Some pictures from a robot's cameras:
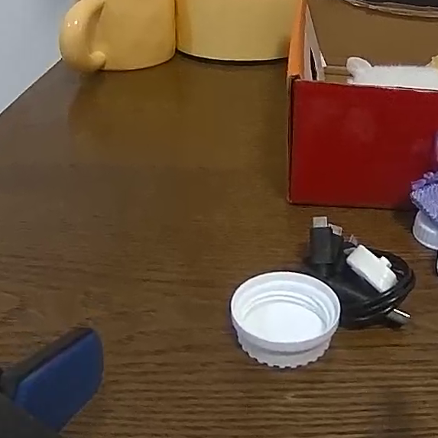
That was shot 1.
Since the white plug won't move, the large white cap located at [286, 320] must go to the right in the image to meet it.
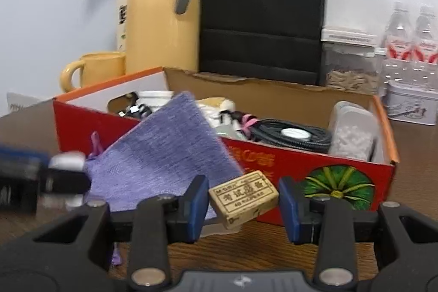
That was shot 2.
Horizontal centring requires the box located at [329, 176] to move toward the left.
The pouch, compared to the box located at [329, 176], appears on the left side in the image.
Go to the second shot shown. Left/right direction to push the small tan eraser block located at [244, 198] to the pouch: left.
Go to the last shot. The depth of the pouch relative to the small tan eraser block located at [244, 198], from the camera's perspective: farther.
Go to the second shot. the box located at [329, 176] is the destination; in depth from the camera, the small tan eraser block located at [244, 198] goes farther
